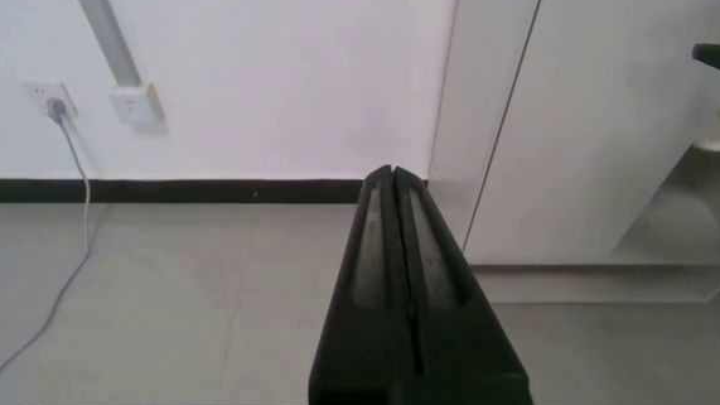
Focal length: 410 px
Need to know if the cabinet seen at 588,105 is further from the camera than the floor seen at 184,307.
=> no
Camera-wise, the point at 328,121 or the point at 189,370, which is closer?
=> the point at 189,370
Say whether the point at 686,169 is located less than 960 mm from the camera that shot this.
=> yes
For this photo, is the point at 506,92 or the point at 361,101 closer to the camera?
=> the point at 506,92
Quick one: depth of the point at 76,284?
=> 686 mm
